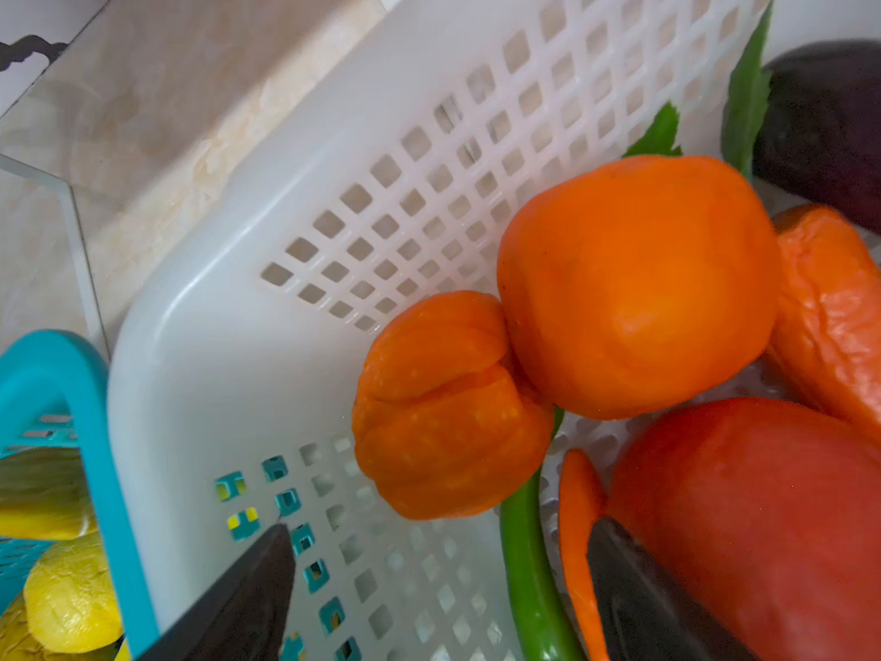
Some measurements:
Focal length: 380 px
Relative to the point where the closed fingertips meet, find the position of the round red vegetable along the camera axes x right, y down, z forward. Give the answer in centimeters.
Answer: 7.5, -1.0, -1.5
